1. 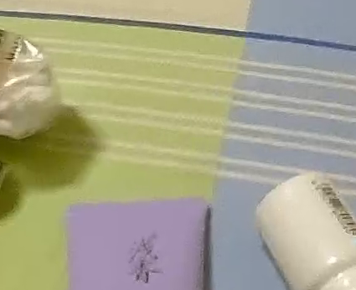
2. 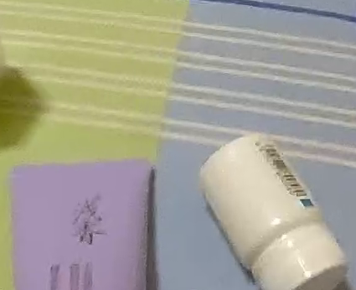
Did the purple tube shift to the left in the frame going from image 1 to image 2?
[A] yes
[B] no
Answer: [A]
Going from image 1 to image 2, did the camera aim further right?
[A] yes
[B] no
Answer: [A]
